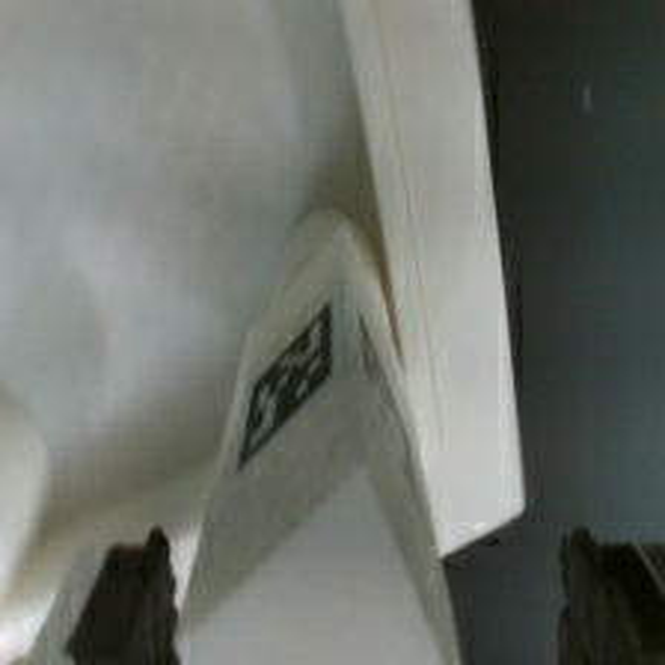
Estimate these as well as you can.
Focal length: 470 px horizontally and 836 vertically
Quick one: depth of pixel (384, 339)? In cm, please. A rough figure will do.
approximately 11 centimetres
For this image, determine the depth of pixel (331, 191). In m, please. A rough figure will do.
approximately 0.14 metres
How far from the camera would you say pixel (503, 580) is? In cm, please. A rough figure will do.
approximately 18 centimetres
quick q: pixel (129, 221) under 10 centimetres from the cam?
no
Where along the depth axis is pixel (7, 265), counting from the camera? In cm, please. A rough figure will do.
approximately 15 centimetres
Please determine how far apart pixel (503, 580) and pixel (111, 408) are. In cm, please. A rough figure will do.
approximately 14 centimetres
